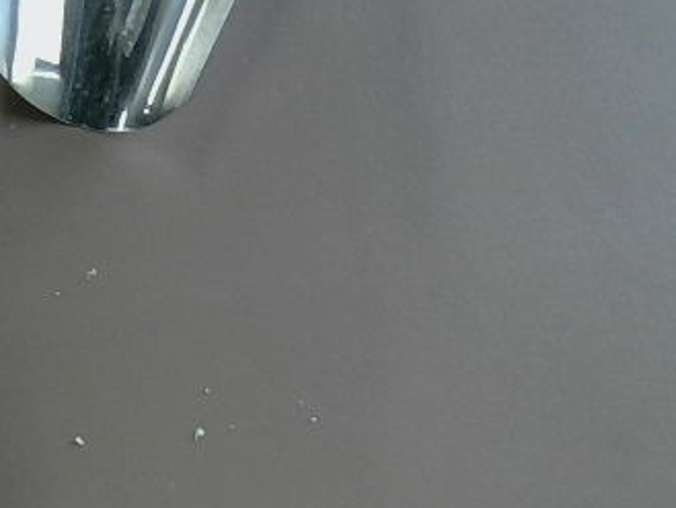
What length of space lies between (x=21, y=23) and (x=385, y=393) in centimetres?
16.6

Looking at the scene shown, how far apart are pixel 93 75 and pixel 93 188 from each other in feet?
0.120

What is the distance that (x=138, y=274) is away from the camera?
31.0cm

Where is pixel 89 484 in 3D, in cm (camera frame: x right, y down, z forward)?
(-8.2, 7.6, 30.2)

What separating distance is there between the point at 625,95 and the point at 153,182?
16.3cm

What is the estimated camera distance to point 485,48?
335 mm

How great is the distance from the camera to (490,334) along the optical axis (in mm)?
328

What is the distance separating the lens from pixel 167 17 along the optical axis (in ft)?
0.985

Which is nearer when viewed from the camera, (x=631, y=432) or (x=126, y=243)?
(x=126, y=243)

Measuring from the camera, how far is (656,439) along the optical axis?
335 millimetres

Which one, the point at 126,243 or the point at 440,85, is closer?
the point at 126,243

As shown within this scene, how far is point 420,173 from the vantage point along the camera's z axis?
0.328 meters

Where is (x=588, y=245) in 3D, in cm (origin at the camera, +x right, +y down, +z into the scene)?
(8.4, -0.2, 33.6)

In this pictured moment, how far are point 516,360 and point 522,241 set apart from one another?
40mm

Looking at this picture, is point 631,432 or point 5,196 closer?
point 5,196

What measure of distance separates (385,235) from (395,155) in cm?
2.7

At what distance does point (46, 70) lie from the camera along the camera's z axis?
295mm

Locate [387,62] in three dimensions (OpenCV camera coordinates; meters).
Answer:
(0.016, -0.064, 0.329)

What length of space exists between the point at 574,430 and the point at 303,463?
93 millimetres

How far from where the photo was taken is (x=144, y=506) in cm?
30.4

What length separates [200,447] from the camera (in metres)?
0.309
